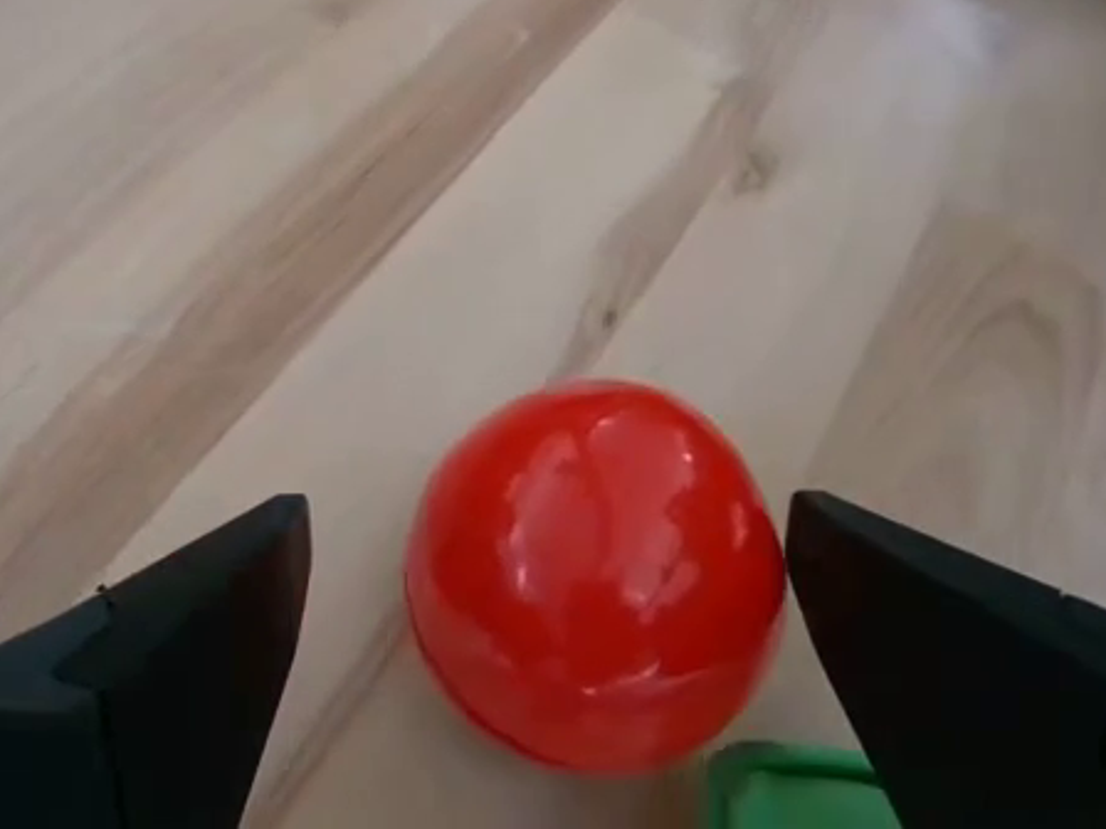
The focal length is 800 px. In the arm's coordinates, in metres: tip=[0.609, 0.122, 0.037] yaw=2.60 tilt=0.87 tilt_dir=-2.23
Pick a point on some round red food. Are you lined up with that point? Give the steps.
Round red food: at (596, 573)
Where the gripper would land if lowered vertically: (547, 522)
Gap right in the picture ≈ 0.003 m
Gap up in the picture ≈ -0.011 m
Picture right, in the arm's axes = (cos(yaw), sin(yaw)) = (cos(2.60), sin(2.60)) = (-0.857, 0.516)
Picture up, in the arm's axes = (-sin(yaw), cos(yaw)) = (-0.516, -0.857)
Move = gap right × picture right + gap up × picture up = 0.003 × (-0.857, 0.516) + (-0.011) × (-0.516, -0.857) = (0.003, 0.011) m
New position = tip + move = (0.609, 0.122) + (0.003, 0.011) = (0.612, 0.133) m
Length of the move = √(0.003² + 0.011²) = 0.011 m
Lined up (within 0.02 m)? 0.011 < 0.02, so yes
